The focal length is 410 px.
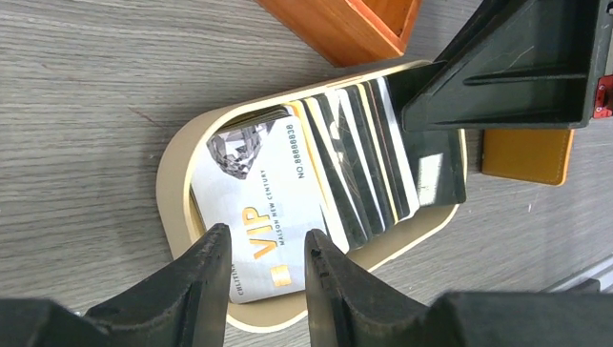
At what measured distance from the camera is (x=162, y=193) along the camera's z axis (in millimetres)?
171

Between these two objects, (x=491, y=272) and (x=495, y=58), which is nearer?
(x=495, y=58)

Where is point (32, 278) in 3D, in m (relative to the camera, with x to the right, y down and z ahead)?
(-0.111, 0.043, 0.157)

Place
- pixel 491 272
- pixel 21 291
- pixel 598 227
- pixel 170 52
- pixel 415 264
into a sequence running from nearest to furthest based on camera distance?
pixel 21 291, pixel 170 52, pixel 415 264, pixel 491 272, pixel 598 227

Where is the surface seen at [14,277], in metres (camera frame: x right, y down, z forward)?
(-0.116, 0.042, 0.153)

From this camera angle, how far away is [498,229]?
15.55 inches

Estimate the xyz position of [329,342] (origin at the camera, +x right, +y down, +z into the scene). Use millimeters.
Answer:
(4, 32, 77)

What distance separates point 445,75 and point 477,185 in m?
0.186

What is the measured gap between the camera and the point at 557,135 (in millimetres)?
307

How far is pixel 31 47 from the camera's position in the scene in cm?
15.2

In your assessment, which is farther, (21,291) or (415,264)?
(415,264)

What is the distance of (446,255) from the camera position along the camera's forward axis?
0.344 metres

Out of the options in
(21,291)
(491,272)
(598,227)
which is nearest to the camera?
(21,291)

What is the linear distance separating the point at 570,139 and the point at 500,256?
0.142m

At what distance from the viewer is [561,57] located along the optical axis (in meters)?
0.197

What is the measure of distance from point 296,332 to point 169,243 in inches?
4.27

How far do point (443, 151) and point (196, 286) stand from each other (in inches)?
8.14

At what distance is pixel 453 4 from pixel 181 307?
0.323 meters

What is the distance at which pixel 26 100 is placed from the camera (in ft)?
0.498

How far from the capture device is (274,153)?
0.600ft

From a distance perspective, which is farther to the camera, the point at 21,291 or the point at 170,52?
the point at 170,52

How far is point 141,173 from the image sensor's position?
0.599 ft
